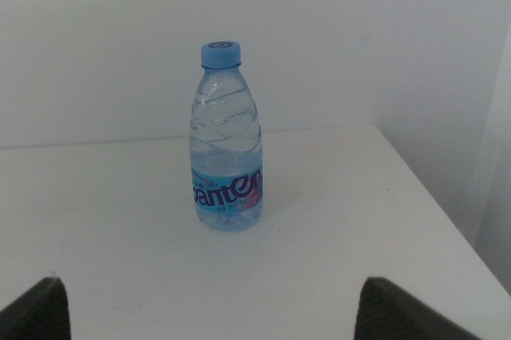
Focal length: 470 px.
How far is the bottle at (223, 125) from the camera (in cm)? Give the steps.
Actual size ≈ 16.4 cm
Endpoints: (220, 42), (229, 230)
Size in the image = √((229 − 220)² + (230 − 42)²) = 188 px
Distance = focal length × actual size / size in the image = 470 × 16.4 / 188 = 41.0 cm
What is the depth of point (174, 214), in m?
0.475
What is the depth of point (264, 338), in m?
0.330
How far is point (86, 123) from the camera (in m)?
0.646
